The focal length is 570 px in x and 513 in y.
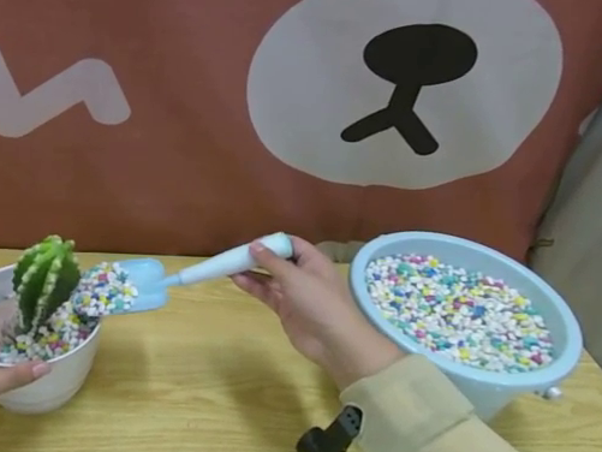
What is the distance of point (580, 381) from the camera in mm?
727

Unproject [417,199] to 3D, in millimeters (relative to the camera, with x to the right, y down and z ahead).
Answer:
(141, -37, 751)

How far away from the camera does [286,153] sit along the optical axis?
65.1cm

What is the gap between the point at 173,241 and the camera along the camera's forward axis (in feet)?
2.40

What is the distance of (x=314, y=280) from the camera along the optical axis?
46.1 centimetres

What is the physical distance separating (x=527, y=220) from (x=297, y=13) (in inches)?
17.97

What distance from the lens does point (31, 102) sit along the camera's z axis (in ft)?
1.74

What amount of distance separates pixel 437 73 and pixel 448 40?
0.126 feet

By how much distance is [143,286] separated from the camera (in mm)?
507

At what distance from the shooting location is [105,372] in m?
0.57

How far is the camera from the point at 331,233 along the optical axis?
0.78 meters

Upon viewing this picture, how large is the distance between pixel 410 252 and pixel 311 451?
0.860ft

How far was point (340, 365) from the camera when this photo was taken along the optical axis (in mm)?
441

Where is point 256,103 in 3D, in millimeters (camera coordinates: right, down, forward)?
(-47, -145, 601)

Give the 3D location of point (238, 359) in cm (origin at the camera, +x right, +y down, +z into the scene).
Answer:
(-6.8, 15.9, 62.4)

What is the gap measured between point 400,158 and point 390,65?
0.13 meters

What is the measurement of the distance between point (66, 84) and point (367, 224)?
43.4 centimetres
